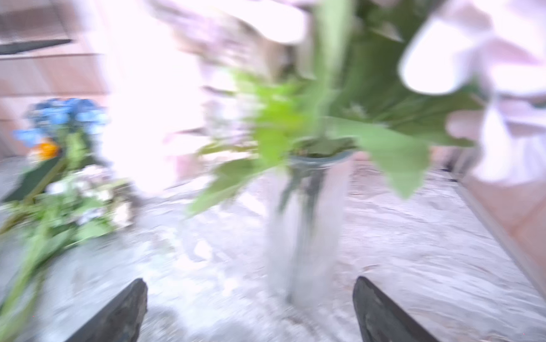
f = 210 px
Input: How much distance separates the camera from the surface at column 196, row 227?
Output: It's 34.5 centimeters away.
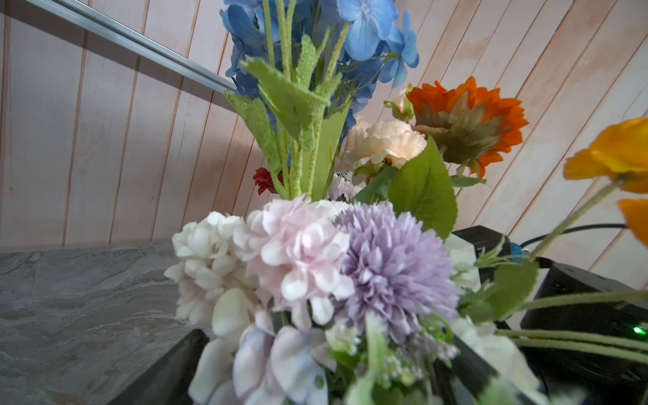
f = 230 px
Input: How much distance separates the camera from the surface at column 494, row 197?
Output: It's 56.7 centimeters away.
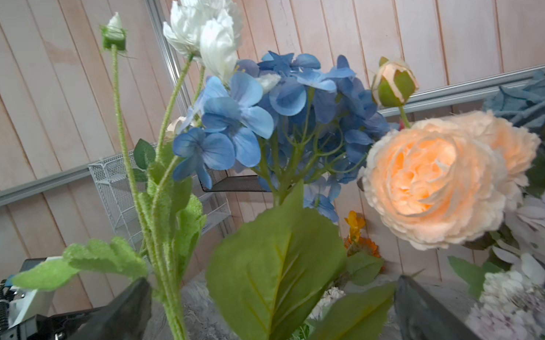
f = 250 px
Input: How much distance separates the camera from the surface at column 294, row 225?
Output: It's 15.4 centimeters away.
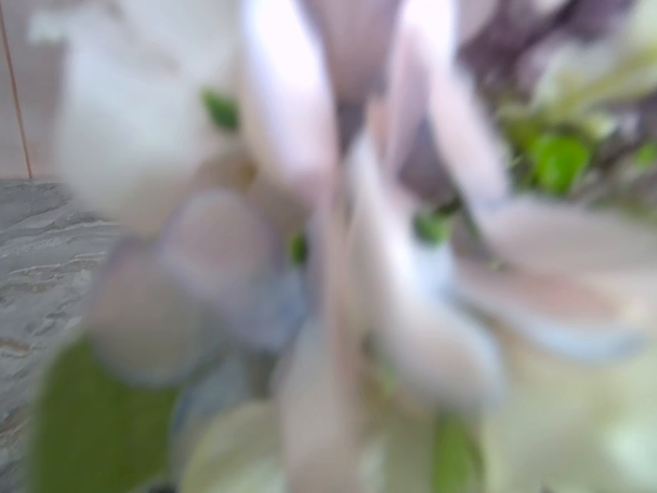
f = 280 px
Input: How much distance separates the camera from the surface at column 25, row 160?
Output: It's 44.3 centimeters away.
